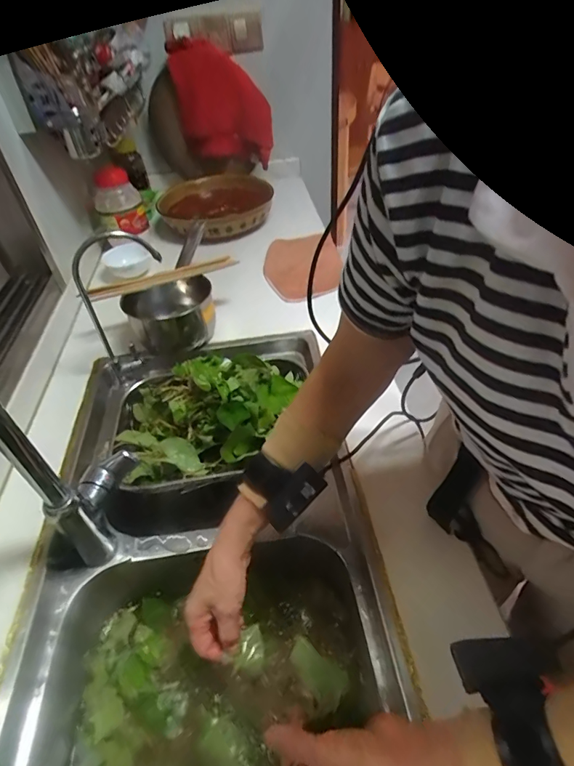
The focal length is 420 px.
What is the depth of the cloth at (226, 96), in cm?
116.8
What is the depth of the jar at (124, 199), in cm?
102.3
